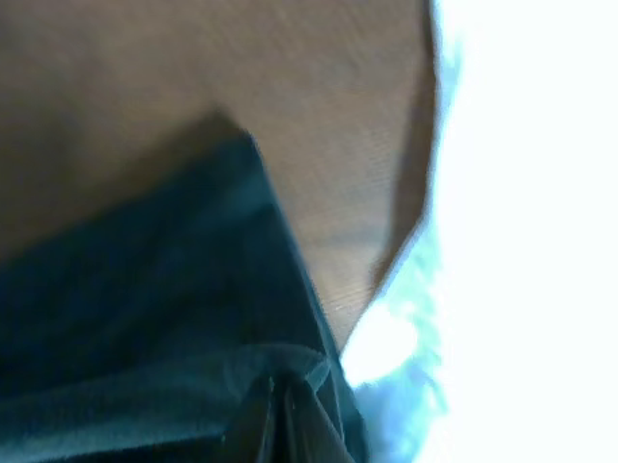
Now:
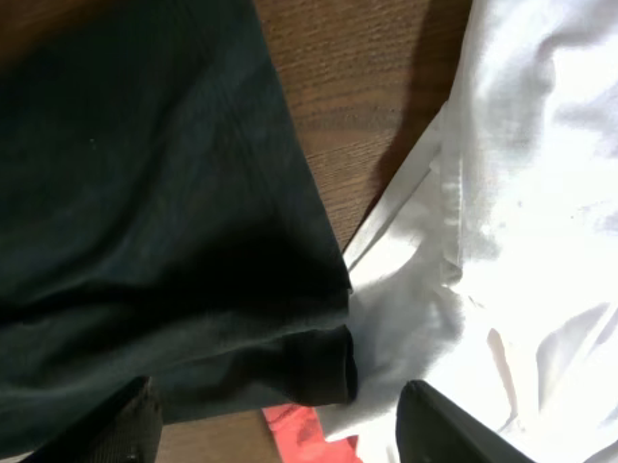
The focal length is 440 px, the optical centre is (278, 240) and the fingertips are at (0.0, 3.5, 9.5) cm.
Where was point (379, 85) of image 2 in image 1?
[368, 210]
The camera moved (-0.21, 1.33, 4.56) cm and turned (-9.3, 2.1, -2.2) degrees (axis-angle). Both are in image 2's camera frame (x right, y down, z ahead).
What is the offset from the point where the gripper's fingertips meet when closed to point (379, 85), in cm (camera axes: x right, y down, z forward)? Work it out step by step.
Same point in image 1: (368, 210)
Lens distortion: small
With the camera's turn undone = (368, 210) rotated by (9.3, -2.1, 2.2) degrees = (356, 141)
Parallax in y = 141 − 85 = 56 px
Pixels from centre = 141 − 240 = -99 px
Depth = (focal length × move down − pixels from centre × move ahead) ÷ parallax = (440 × 1.33 − (-99) × 4.56) ÷ 56 = (585.2 − (-451.44)) ÷ 56 = 1036.64 ÷ 56 = 18.5 cm
Right of the camera = (x − centre x) × depth ÷ focal length = (379 − 278) × 18.5 ÷ 440 = 4.2 cm
Down from the camera = (y − centre y) × depth ÷ focal length = (85 − 240) × 18.5 ÷ 440 = -6.5 cm
Offset = (right, down, depth) − fingertips = (4.2, -6.5, 18.5) − (0.0, 3.5, 9.5) = (4.2, -10.0, 9.0) cm
Would closing now pinch that exact spot? no
